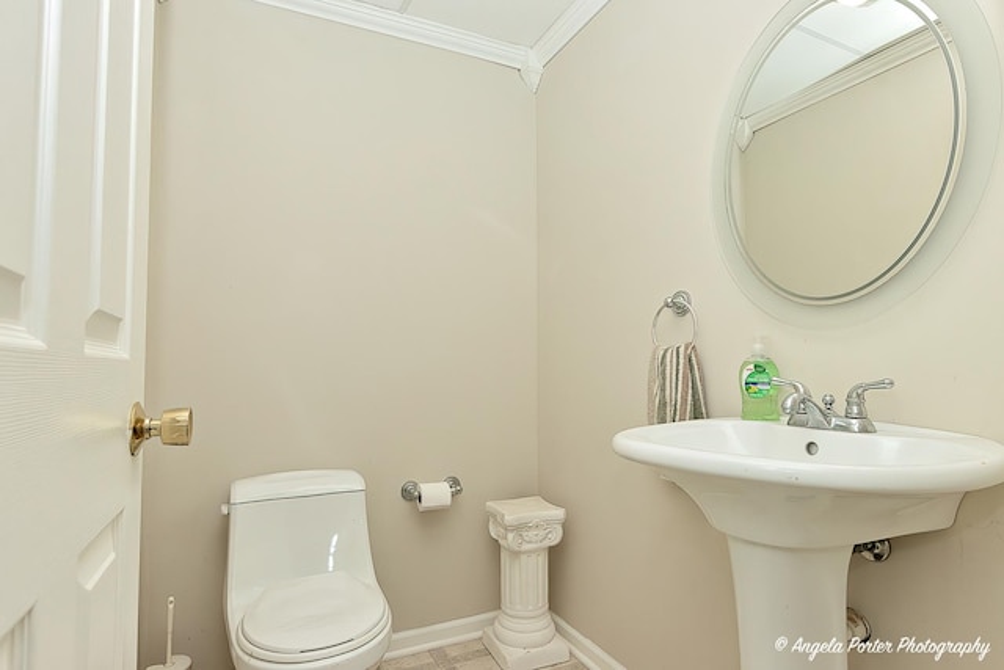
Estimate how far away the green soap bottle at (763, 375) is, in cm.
123.2
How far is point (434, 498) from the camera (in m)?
1.997
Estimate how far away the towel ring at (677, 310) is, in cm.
156.7
